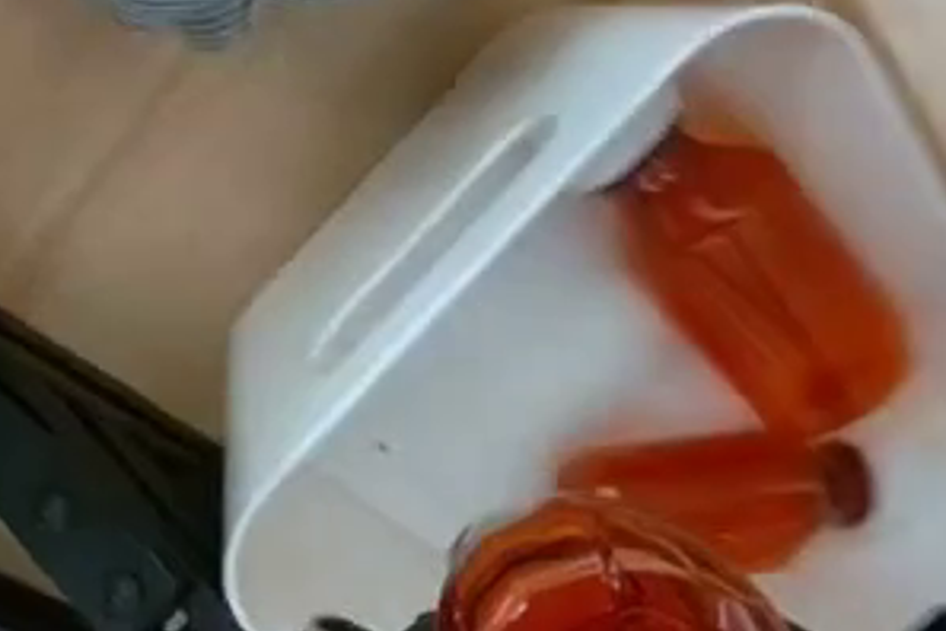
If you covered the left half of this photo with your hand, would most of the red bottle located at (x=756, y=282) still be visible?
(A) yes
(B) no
(A)
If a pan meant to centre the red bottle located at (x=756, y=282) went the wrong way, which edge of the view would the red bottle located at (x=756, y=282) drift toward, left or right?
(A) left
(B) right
(B)
